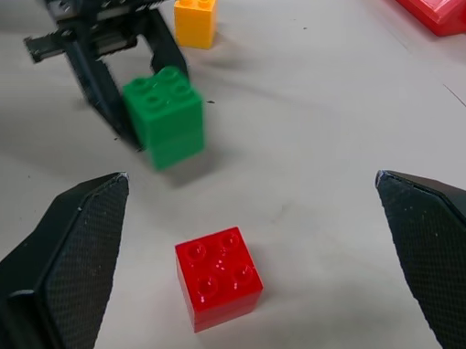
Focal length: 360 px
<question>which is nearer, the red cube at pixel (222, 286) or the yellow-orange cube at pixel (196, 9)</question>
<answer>Of the red cube at pixel (222, 286) and the yellow-orange cube at pixel (196, 9), the camera is closer to the red cube.</answer>
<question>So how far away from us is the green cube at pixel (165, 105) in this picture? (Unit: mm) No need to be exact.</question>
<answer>The distance from the camera to the green cube at pixel (165, 105) is 175 millimeters.</answer>
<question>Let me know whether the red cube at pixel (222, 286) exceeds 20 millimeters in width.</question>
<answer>Yes</answer>
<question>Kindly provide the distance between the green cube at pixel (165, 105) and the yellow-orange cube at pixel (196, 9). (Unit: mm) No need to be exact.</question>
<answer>Going straight from the green cube at pixel (165, 105) to the yellow-orange cube at pixel (196, 9) covers 128 millimeters.</answer>
